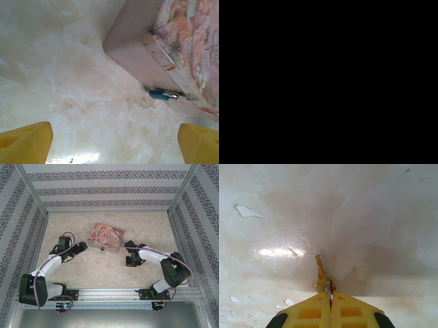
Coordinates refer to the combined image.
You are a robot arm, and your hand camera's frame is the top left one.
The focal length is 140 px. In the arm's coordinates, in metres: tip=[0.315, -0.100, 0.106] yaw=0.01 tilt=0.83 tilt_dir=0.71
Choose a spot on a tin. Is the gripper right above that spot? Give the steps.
Tin: pixel (145, 51)
Where the gripper would land: (64, 109)
Gap right in the picture ~ 0.058 m
Gap up in the picture ~ 0.064 m
Picture right, in the arm's axes = (cos(yaw), sin(yaw)) = (cos(0.01), sin(0.01)) = (1.000, 0.010)
Picture up, in the arm's axes = (-sin(yaw), cos(yaw)) = (-0.010, 1.000)
Move = gap right * picture right + gap up * picture up = 0.058 * (1.000, 0.010) + 0.064 * (-0.010, 1.000) = (0.057, 0.065) m
Target = tip + move = (0.315, -0.100) + (0.057, 0.065) = (0.372, -0.035) m
Distance to move = sqrt(0.057**2 + 0.065**2) = 0.086 m
Lined up (within 0.02 m)? 0.086 >= 0.02, so no
